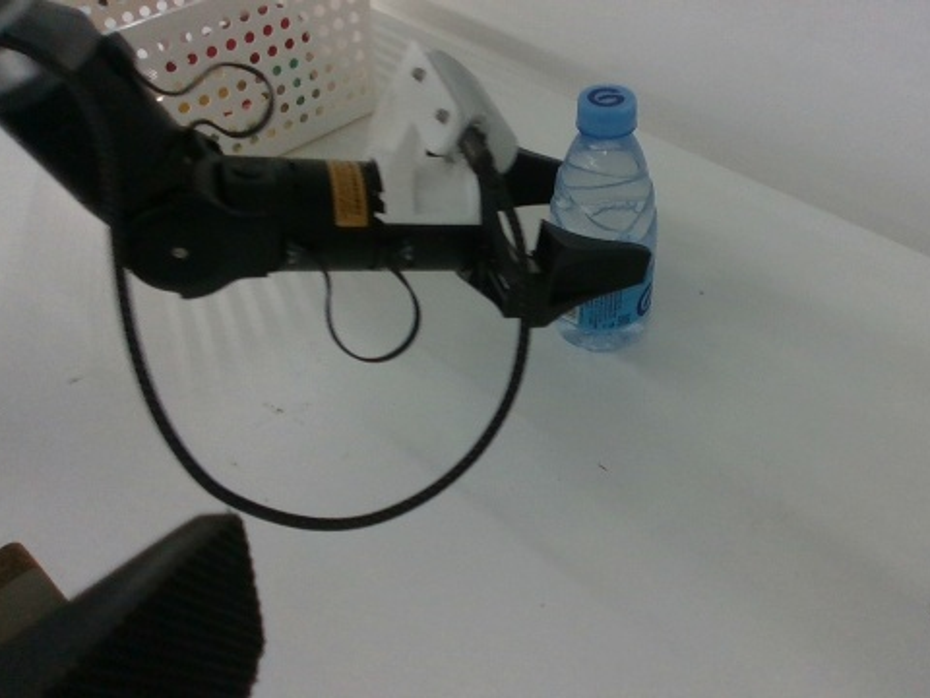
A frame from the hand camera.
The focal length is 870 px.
<question>Still short of the bottle near <601, 206> after the jaws advance 300 millimetres straight ahead? Yes or no?</question>
<answer>Yes</answer>
